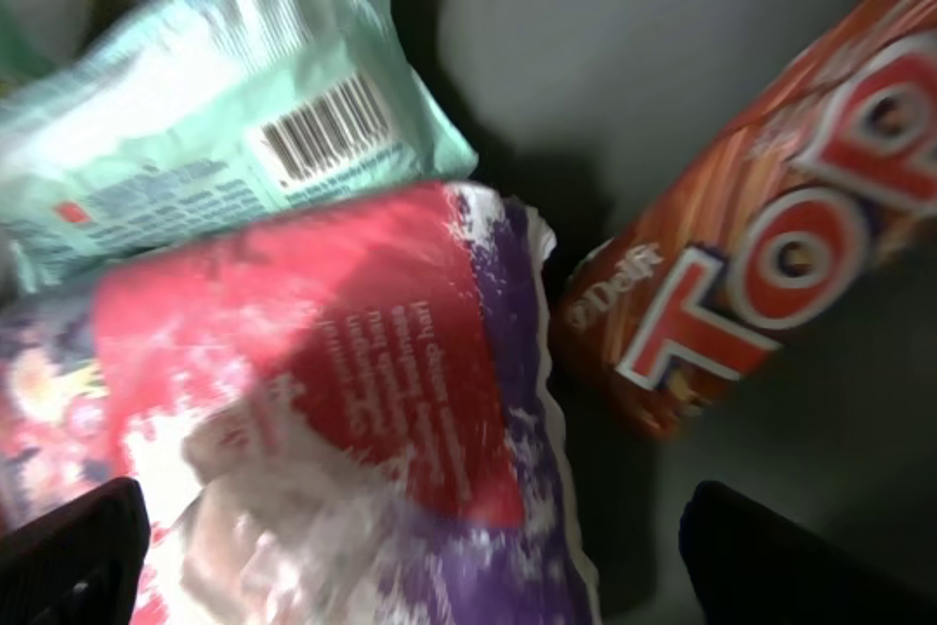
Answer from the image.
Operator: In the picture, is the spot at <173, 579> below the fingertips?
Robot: yes
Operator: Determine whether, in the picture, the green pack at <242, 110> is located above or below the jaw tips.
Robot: above
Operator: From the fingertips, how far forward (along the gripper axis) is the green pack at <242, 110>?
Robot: 46 mm
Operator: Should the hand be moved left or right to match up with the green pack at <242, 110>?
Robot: left
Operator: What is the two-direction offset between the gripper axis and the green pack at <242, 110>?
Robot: left by 32 mm; up by 59 mm
